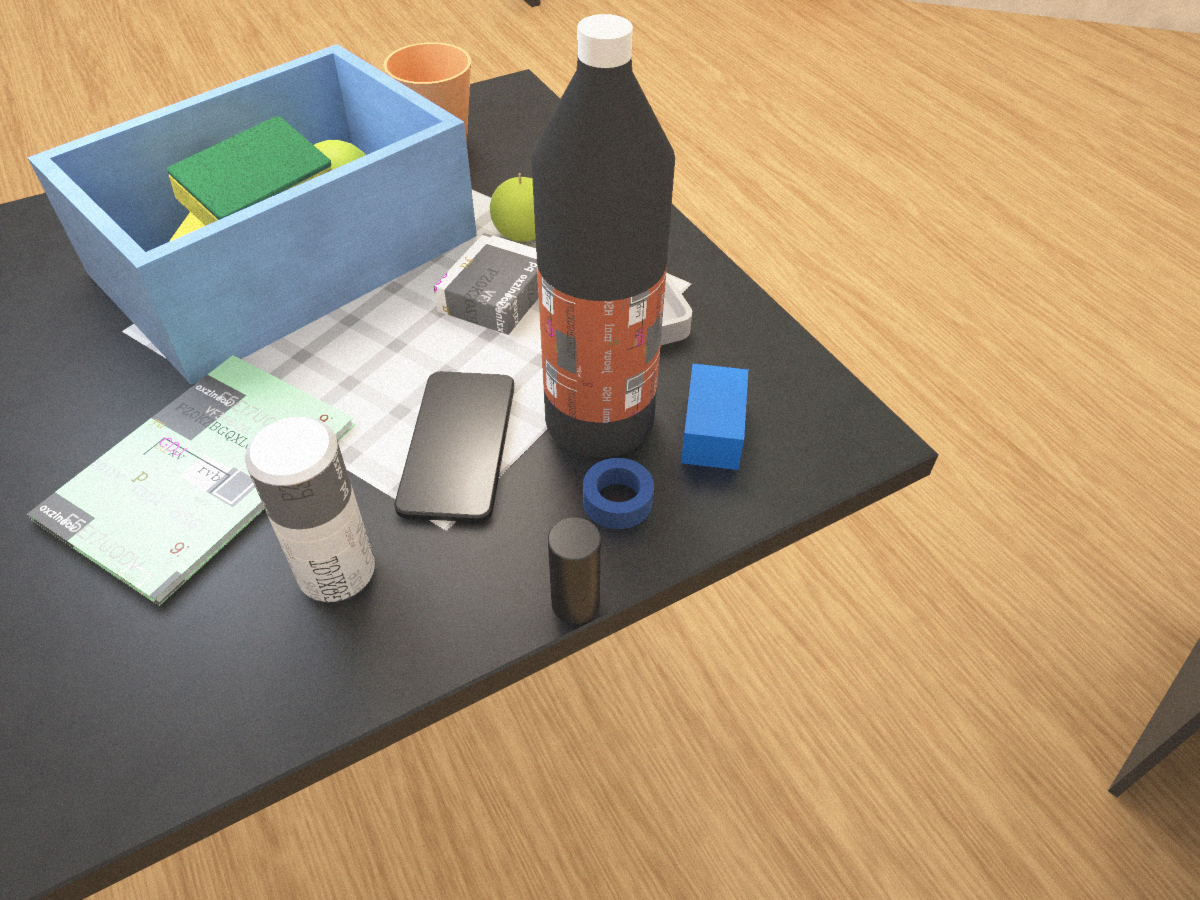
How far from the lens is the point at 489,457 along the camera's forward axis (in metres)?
0.69

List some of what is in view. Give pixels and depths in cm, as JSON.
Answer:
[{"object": "can", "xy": [311, 507], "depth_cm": 53.7}, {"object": "book", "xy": [178, 480], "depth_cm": 67.2}]

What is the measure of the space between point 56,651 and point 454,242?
0.48m

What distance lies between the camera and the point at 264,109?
86.1 centimetres

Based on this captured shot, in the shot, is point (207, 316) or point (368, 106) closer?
point (207, 316)

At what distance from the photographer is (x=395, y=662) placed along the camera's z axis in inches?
23.15

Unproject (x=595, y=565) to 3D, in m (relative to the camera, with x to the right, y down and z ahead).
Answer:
(-0.003, 0.072, 0.566)

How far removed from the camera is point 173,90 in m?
2.63

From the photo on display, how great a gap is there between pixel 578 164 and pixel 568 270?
0.238 feet

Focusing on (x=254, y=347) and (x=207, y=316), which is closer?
(x=207, y=316)

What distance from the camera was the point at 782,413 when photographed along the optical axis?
73.6 cm

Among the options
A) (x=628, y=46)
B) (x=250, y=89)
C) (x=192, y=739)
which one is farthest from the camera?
(x=250, y=89)

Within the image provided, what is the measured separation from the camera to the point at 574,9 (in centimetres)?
300.8

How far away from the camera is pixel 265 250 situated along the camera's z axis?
727 millimetres

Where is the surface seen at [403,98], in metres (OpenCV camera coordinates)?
(-0.178, -0.319, 0.826)

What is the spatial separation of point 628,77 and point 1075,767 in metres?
1.28

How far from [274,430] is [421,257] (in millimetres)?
356

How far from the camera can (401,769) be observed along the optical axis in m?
1.33
